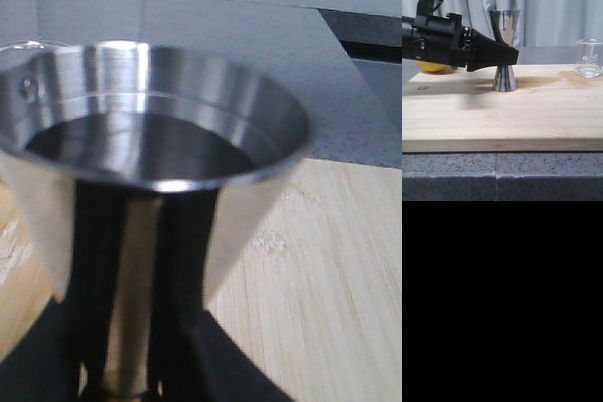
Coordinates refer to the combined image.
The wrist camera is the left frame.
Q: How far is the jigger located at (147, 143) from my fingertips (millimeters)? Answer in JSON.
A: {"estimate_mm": 42}
